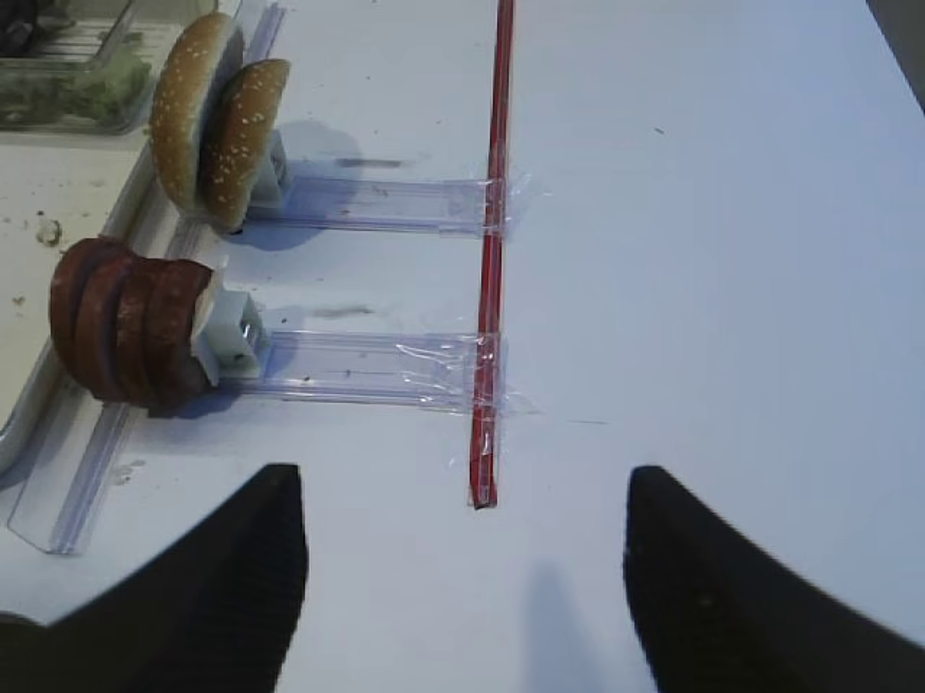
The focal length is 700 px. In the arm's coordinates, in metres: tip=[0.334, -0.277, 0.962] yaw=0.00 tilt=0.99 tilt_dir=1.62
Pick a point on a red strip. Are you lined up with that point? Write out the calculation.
Red strip: pixel (483, 484)
Going straight down, the gripper lands at: (498, 681)
Error right in the picture ~ -0.004 m
Error up in the picture ~ 0.075 m
Picture right, in the arm's axes = (cos(yaw), sin(yaw)) = (cos(0.00), sin(0.00)) = (1.000, 0.000)
Picture up, in the arm's axes = (-sin(yaw), cos(yaw)) = (0.000, 1.000)
Move = error right * picture right + error up * picture up = -0.004 * (1.000, 0.000) + 0.075 * (0.000, 1.000) = (-0.004, 0.075) m
Goal = tip + move = (0.334, -0.277) + (-0.004, 0.075) = (0.330, -0.202) m
Length of the move = sqrt((-0.004)**2 + 0.075**2) = 0.075 m
Lined up (within 0.02 m)? 0.075 >= 0.02, so no
